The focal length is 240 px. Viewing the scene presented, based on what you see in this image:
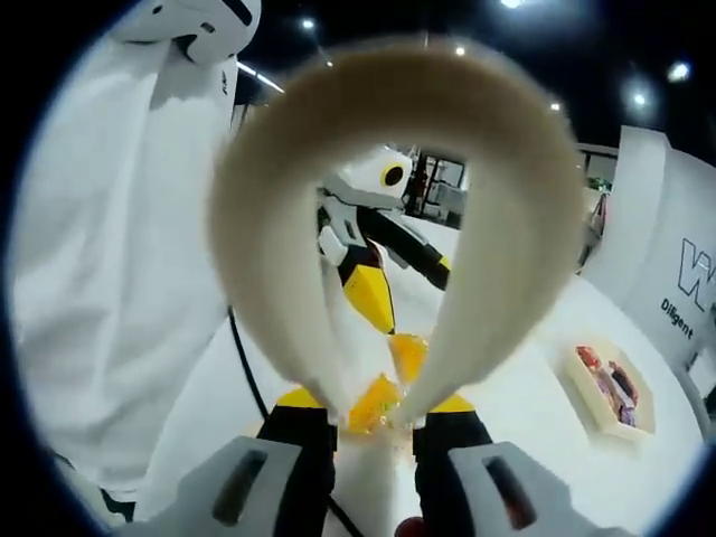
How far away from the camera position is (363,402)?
0.127m

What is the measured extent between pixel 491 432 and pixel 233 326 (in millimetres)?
219

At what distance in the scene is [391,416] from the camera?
0.121 m

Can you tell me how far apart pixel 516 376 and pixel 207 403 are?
0.258 metres

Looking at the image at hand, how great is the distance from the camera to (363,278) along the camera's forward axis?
0.155 m

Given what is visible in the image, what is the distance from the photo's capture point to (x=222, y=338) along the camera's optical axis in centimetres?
15.4

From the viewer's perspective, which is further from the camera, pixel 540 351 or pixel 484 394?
pixel 540 351

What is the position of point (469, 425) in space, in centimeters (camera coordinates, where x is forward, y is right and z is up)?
(6.9, 3.6, -5.4)

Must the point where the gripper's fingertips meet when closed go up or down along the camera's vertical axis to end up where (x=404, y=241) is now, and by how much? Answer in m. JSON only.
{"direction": "up", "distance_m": 0.095}

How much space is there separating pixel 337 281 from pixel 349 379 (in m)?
0.134

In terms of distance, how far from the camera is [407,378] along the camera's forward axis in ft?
0.529

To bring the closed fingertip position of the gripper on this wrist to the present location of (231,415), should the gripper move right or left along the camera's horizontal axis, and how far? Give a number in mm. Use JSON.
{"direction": "left", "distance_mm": 94}

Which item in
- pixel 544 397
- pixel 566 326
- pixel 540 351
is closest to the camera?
pixel 544 397

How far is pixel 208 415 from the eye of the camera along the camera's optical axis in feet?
0.321

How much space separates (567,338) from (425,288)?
10.28 inches

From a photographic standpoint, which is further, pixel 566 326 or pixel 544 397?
pixel 566 326

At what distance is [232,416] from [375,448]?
0.087 m

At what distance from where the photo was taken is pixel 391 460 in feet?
0.348

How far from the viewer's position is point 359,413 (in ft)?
0.398

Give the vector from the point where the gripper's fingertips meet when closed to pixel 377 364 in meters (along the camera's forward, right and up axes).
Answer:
(0.046, -0.006, -0.011)

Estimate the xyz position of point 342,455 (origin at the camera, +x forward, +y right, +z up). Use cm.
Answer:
(10.4, -1.5, -9.9)

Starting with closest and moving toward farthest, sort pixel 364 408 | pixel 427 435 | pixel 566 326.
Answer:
1. pixel 427 435
2. pixel 364 408
3. pixel 566 326

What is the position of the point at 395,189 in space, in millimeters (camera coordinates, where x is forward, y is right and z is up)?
(214, 24, 85)

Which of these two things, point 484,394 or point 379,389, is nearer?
point 379,389

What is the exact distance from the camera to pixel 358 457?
0.105 metres

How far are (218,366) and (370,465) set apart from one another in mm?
118

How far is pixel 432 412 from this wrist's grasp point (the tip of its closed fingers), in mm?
51
